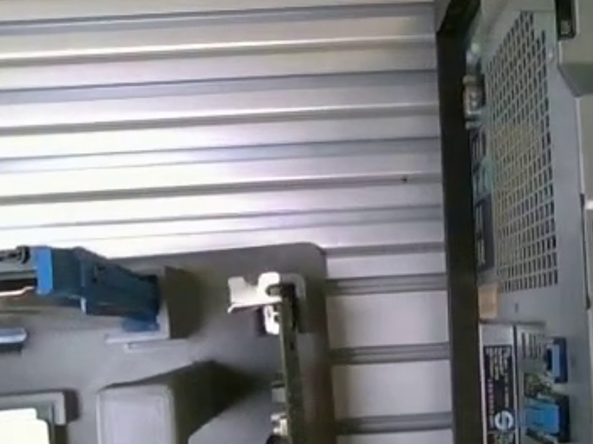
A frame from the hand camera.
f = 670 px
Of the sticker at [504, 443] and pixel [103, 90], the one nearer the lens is the sticker at [504, 443].
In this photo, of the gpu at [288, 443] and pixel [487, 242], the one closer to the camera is the gpu at [288, 443].
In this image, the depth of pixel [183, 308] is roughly 0.356 metres.
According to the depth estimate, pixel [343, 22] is 0.400 metres from the camera.
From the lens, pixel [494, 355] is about 0.347 metres away.
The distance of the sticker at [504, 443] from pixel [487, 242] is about 0.109 metres.
